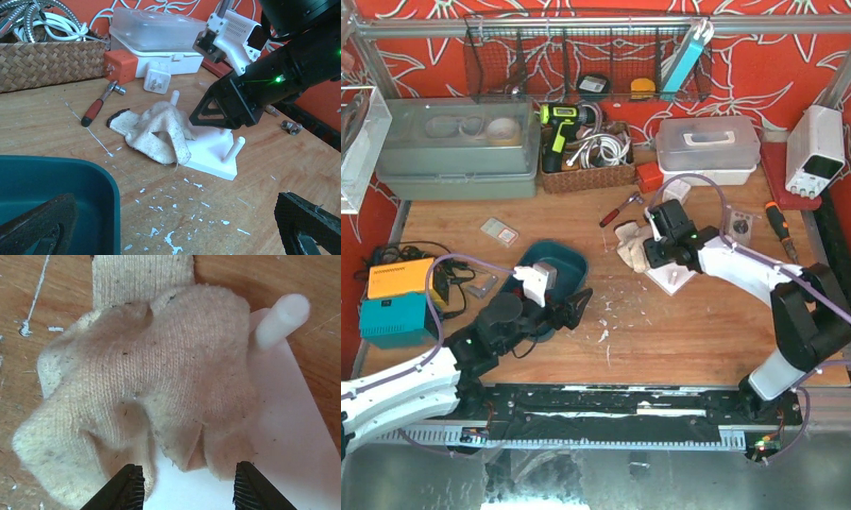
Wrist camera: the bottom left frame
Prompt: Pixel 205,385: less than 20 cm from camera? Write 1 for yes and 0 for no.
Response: 1

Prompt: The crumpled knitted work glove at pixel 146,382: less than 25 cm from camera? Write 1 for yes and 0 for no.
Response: 1

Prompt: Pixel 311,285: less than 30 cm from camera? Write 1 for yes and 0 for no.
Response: 1

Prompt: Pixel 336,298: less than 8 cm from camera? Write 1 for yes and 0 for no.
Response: 0

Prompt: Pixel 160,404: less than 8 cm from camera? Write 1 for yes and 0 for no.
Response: 0

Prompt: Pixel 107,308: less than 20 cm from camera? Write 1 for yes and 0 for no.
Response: 1

